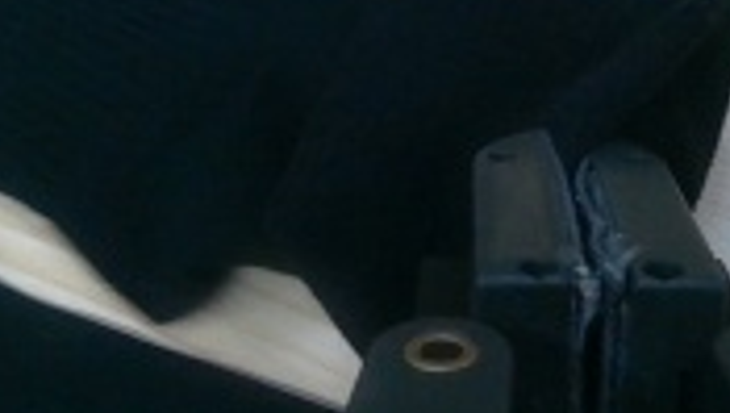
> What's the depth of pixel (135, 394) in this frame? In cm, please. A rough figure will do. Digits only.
16
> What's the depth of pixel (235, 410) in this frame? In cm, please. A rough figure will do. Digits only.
15
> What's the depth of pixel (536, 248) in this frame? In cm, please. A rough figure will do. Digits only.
8
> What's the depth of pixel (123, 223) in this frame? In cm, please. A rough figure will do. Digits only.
17
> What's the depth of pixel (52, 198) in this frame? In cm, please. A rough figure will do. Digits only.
18
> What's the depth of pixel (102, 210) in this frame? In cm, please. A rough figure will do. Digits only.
18
